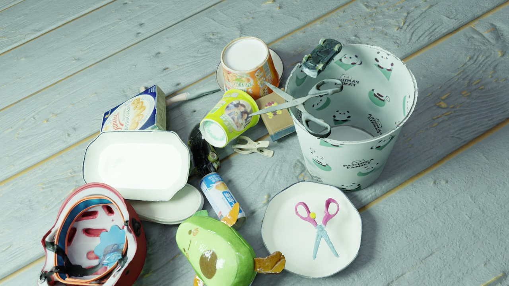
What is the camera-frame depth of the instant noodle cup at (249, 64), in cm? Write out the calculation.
Edge pixels: (255, 37), (255, 100)
Real size parallel to the image plane ≈ 16.0 cm
Size in pixels = 100 − 37 = 63 px
Focal length ≈ 360 px
Depth = focal length × real size ÷ size in pixels = 360 × 16.0 ÷ 63 = 91.4 cm
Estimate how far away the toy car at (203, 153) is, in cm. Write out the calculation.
Edge pixels: (196, 124), (211, 173)
Real size parallel to the image plane ≈ 12.7 cm
Size in pixels = √((211 − 196)² + (173 − 124)²) = 51 px
Depth = focal length × real size ÷ size in pixels = 360 × 12.7 ÷ 51 = 89.6 cm
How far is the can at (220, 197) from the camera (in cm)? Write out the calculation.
Edge pixels: (205, 175), (239, 227)
Real size parallel to the image plane ≈ 14.1 cm
Size in pixels = √((239 − 205)² + (227 − 175)²) = 62 px
Depth = focal length × real size ÷ size in pixels = 360 × 14.1 ÷ 62 = 81.9 cm
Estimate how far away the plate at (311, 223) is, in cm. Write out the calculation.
Edge pixels: (260, 229), (362, 229)
Real size parallel to the image plane ≈ 21.2 cm
Size in pixels = 362 − 260 = 102 px
Depth = focal length × real size ÷ size in pixels = 360 × 21.2 ÷ 102 = 74.8 cm
